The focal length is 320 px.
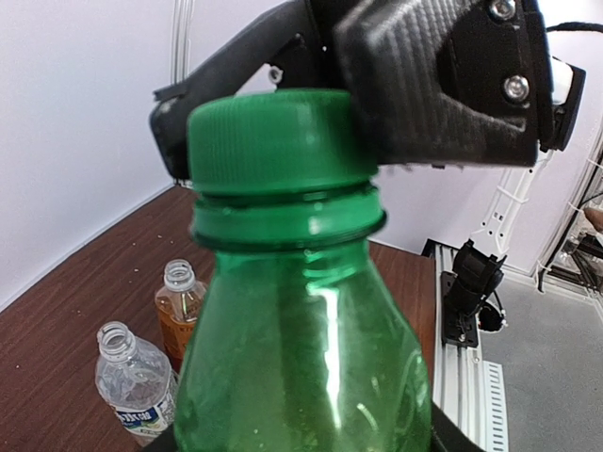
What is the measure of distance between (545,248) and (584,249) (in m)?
0.498

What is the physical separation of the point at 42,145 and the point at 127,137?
229 millimetres

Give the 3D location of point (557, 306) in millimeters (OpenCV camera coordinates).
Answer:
(592, 169, 588)

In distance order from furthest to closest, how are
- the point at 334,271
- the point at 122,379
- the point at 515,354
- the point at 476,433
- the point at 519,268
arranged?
the point at 519,268 > the point at 515,354 > the point at 476,433 > the point at 122,379 > the point at 334,271

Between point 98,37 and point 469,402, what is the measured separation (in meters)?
0.919

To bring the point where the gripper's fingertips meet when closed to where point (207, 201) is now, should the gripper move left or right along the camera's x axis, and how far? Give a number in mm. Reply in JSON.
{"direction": "left", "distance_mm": 21}

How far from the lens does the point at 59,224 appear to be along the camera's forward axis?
506 mm

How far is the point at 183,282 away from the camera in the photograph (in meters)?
0.292

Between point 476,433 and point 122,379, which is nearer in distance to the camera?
point 122,379

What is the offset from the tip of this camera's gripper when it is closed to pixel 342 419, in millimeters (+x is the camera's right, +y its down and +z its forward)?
(5, -21, -44)

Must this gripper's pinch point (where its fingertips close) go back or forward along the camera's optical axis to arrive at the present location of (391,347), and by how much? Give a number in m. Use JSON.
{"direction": "back", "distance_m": 0.035}

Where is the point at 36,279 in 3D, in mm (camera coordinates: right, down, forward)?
(-527, 84, 451)

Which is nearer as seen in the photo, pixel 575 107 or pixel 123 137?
pixel 575 107

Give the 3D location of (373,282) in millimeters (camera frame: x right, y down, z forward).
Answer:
(13, 9, 63)

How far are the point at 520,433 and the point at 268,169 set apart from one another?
0.521 metres

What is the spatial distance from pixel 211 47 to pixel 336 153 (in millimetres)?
792

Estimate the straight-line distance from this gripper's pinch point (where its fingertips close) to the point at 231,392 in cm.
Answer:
5.2

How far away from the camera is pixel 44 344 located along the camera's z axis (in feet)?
1.151

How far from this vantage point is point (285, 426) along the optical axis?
47 millimetres

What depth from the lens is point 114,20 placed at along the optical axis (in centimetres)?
46.4

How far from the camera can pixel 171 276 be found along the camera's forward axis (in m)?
0.290

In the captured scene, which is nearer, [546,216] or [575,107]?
[575,107]

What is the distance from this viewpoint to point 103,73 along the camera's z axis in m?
0.500

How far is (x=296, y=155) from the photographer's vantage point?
0.175ft

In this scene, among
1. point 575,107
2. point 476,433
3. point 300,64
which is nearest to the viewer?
point 300,64

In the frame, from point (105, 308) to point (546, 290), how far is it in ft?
3.120

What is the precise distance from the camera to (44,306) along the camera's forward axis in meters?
0.406
